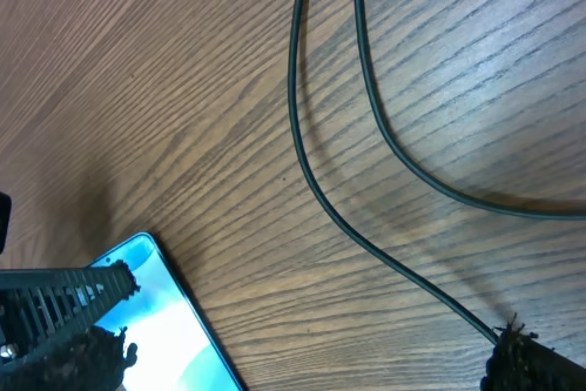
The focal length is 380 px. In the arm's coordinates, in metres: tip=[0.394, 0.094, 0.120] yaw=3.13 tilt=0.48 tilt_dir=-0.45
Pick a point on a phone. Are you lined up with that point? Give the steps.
Phone: pixel (184, 388)
Going straight down, the gripper lands at: (413, 224)
Offset right in the picture ≈ -0.172 m
Offset up in the picture ≈ -0.158 m
Picture right, in the arm's axes = (cos(yaw), sin(yaw)) = (cos(3.13), sin(3.13)) = (-1.000, 0.012)
Picture up, in the arm's axes = (-sin(yaw), cos(yaw)) = (-0.012, -1.000)
Move = offset right * picture right + offset up * picture up = -0.172 * (-1.000, 0.012) + (-0.158) * (-0.012, -1.000) = (0.174, 0.156) m
Target = tip + move = (0.394, 0.094) + (0.174, 0.156) = (0.568, 0.250) m
Length of the move = sqrt(0.174^2 + 0.156^2) = 0.234 m
Lined up (within 0.02 m)? 0.234 >= 0.02, so no
